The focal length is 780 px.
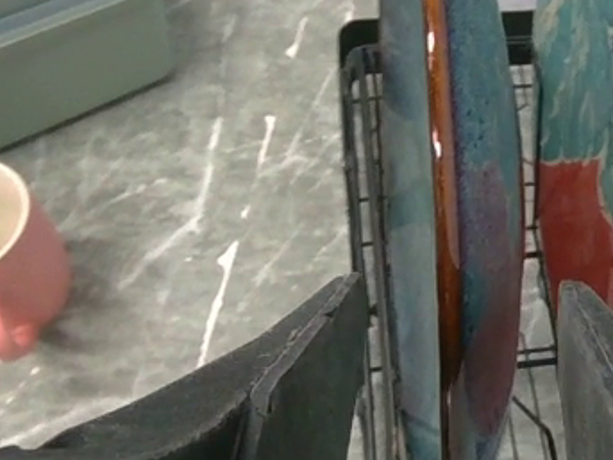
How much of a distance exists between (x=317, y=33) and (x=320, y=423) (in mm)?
593

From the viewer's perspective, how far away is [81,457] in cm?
6.7

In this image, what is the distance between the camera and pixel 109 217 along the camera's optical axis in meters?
0.60

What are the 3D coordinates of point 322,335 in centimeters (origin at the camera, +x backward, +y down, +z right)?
(-11.3, 1.5, 0.3)

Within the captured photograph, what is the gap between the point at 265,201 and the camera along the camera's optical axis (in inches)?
23.35

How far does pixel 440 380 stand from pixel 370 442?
35.0 cm

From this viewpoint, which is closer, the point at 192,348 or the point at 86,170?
the point at 192,348

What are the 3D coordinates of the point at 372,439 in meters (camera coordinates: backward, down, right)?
(-0.484, 0.128, 0.042)

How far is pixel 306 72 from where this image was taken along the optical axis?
65.1cm

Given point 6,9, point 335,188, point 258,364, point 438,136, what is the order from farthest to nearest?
point 335,188, point 6,9, point 438,136, point 258,364

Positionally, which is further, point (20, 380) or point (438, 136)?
point (20, 380)

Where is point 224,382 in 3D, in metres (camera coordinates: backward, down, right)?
(-0.099, 0.018, -0.009)

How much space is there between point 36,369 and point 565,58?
397mm

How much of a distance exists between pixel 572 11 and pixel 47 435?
407mm

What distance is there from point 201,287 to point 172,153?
0.12 m

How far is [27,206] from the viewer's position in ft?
1.59

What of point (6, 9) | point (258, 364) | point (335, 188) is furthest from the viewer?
point (335, 188)

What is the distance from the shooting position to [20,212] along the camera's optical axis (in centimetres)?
51.0

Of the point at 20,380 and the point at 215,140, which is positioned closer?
the point at 20,380

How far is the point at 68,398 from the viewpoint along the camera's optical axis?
0.54 meters

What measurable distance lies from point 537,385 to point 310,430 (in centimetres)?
42.2

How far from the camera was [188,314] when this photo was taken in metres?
0.55

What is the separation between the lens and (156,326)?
55.2 centimetres
